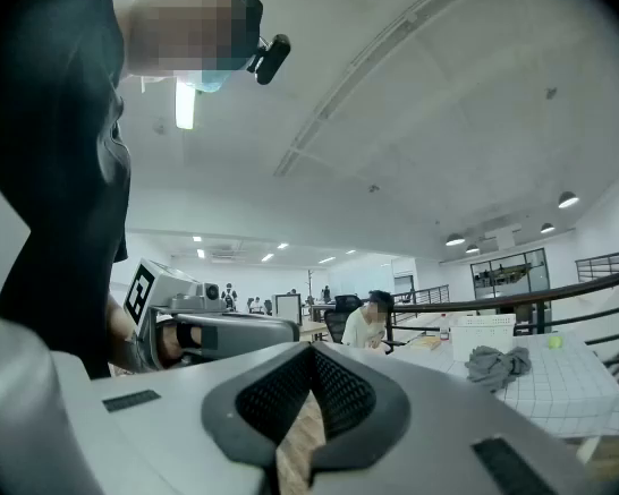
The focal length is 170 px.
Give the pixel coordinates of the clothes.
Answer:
[498, 365]

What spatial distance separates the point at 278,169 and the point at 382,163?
197.1 centimetres

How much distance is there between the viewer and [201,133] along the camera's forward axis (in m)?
1.951

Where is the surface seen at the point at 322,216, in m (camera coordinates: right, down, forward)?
(0.268, -0.635, 3.489)

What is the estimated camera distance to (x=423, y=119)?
6.512 ft

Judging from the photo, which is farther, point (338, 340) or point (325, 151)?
point (325, 151)

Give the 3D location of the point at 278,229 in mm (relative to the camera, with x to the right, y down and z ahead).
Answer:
(-565, -332, 3057)

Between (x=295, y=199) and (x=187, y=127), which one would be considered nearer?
(x=187, y=127)

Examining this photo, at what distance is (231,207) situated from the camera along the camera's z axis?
2.763m

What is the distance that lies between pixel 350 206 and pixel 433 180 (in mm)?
2115

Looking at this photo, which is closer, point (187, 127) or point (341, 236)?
point (187, 127)

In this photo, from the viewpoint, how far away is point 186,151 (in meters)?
2.163

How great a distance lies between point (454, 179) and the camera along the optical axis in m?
3.235

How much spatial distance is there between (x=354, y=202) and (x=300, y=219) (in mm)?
1468

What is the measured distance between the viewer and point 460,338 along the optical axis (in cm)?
64.8

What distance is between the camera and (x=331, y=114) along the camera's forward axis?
6.347ft

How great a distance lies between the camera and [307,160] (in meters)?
2.840

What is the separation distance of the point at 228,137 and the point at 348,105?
1.725 m
